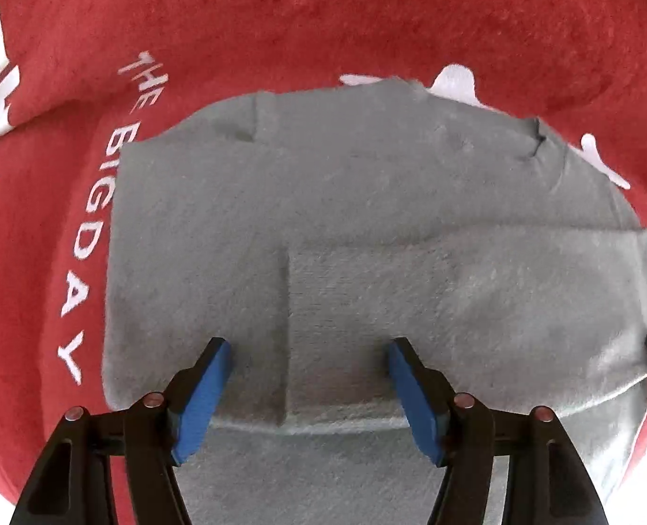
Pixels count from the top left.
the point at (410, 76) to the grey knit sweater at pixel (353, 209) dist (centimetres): 13.8
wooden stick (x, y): wooden stick not visible
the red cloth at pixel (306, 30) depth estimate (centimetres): 15.3
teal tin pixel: teal tin not visible
